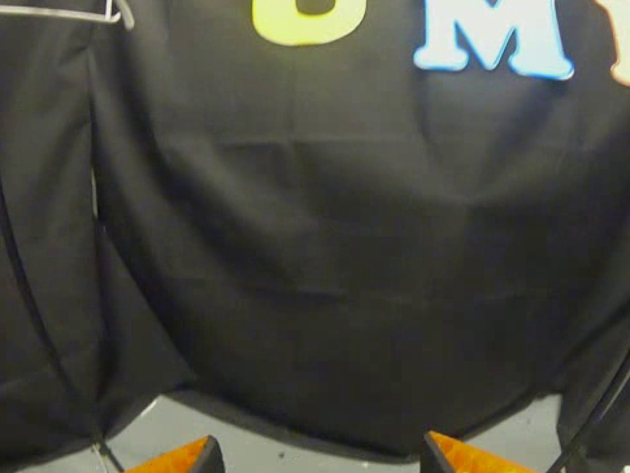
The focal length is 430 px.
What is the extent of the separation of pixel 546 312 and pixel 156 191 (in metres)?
1.066

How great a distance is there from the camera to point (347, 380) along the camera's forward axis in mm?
998

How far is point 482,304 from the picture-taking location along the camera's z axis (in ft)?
2.919

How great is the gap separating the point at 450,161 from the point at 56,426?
1.288 metres

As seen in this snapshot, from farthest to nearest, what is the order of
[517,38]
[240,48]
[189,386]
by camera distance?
[189,386]
[240,48]
[517,38]

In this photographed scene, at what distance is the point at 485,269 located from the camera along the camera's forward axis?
2.820 feet

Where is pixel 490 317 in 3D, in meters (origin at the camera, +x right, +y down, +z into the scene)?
(0.414, 0.214, 0.904)

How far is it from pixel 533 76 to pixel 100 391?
144.6 centimetres

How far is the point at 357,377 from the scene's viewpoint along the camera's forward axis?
0.989m

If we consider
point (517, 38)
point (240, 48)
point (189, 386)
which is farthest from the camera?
point (189, 386)

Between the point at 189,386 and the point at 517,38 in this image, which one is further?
the point at 189,386

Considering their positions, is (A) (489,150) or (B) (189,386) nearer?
(A) (489,150)

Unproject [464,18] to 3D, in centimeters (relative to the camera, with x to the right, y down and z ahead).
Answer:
(32.2, -54.4, 75.5)

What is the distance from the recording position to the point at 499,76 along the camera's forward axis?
761 millimetres

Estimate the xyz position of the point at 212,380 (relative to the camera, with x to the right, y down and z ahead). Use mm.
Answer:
(-310, 486, 1156)

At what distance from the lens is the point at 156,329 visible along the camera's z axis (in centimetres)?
117.3

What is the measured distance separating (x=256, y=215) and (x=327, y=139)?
0.827 feet

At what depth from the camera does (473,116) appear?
789mm

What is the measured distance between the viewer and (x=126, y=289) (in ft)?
3.677

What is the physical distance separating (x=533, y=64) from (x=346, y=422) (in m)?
1.107

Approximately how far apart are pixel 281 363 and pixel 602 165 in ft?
3.137

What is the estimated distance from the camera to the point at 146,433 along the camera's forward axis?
104.3 centimetres
